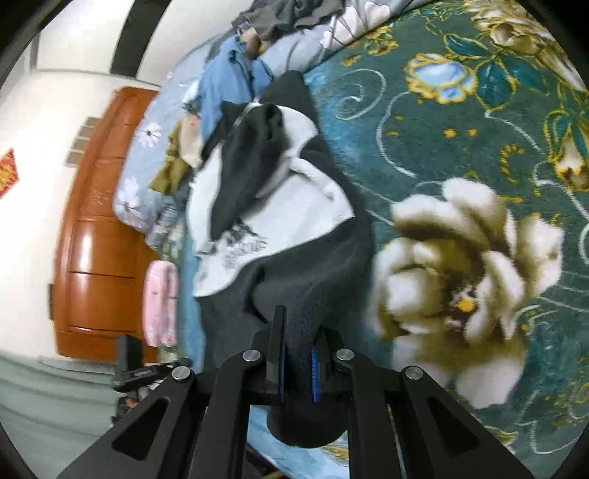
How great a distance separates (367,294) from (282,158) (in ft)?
0.561

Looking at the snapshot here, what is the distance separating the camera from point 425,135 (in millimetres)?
148

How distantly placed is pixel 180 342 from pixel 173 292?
171mm

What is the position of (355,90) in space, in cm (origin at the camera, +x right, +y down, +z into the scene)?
(7.3, -19.2, 21.0)

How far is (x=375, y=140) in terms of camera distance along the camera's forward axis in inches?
7.42

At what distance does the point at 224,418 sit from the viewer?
4.7 centimetres

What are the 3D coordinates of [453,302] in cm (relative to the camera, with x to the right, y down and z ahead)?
(10.8, 3.4, 12.4)

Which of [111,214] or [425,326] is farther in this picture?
[111,214]

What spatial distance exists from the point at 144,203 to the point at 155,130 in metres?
0.372

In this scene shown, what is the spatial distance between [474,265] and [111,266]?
1.261 metres

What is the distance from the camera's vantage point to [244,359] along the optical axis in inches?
3.00

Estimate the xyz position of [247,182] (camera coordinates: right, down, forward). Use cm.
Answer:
(-6.1, -9.2, 28.1)

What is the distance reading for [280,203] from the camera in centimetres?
26.5

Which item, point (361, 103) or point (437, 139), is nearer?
point (437, 139)

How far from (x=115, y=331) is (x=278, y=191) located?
1.099 meters

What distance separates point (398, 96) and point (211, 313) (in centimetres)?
40.2

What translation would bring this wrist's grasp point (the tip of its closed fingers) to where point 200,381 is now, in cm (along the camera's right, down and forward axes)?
(-3.5, 1.0, -6.2)

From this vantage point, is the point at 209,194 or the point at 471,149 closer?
the point at 471,149

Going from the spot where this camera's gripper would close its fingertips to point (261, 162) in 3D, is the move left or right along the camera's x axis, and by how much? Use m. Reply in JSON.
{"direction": "left", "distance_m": 0.039}

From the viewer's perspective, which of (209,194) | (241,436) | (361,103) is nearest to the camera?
(241,436)

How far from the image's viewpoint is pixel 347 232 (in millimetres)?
192

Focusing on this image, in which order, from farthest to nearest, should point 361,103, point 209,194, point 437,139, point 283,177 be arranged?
point 209,194, point 283,177, point 361,103, point 437,139

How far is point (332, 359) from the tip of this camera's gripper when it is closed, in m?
0.053

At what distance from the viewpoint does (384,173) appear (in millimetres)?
180

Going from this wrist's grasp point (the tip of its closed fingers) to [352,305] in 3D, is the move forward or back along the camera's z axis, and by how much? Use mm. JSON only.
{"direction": "forward", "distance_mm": 59}

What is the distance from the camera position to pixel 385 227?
17.4cm

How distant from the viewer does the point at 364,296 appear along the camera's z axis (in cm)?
18.0
